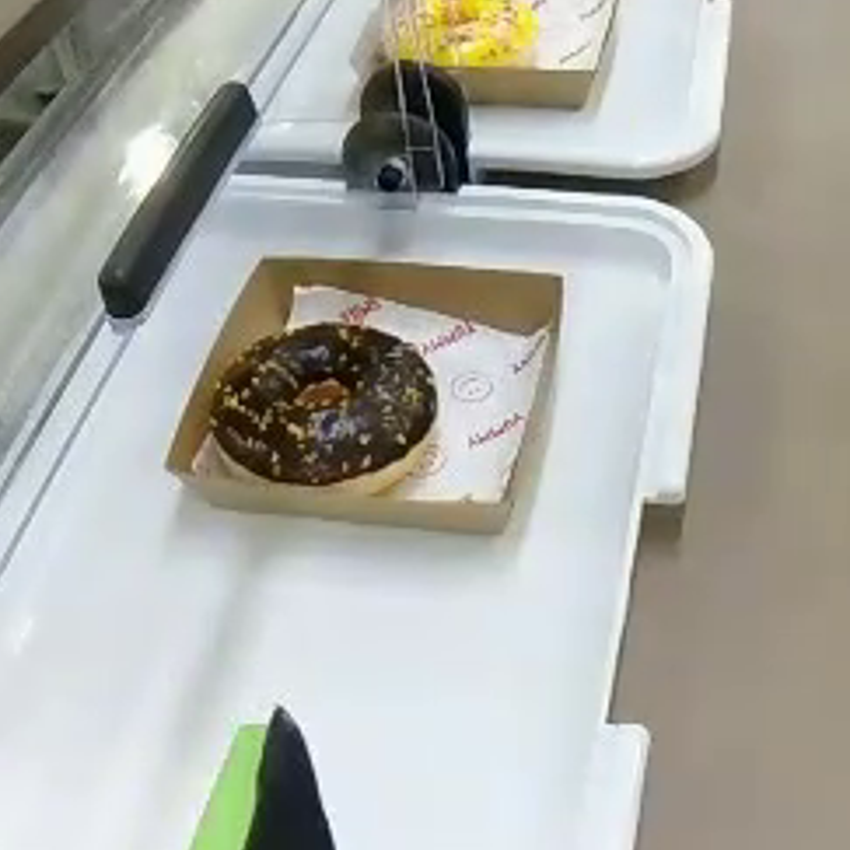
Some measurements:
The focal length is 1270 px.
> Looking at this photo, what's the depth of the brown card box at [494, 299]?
About 56.1 centimetres
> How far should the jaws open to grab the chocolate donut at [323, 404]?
About 9.4 centimetres
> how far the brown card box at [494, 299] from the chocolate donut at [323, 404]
About 9.6 centimetres
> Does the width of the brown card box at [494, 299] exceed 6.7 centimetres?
Yes
